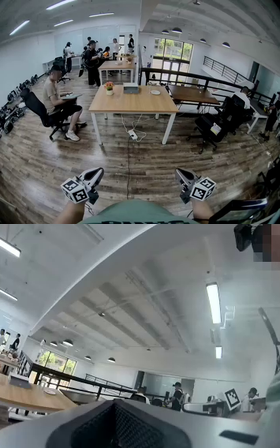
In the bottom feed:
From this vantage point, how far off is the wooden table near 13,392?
0.60 meters
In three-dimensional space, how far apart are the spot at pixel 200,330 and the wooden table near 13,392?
4.88 meters
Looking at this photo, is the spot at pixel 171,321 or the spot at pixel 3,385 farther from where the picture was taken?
The spot at pixel 171,321
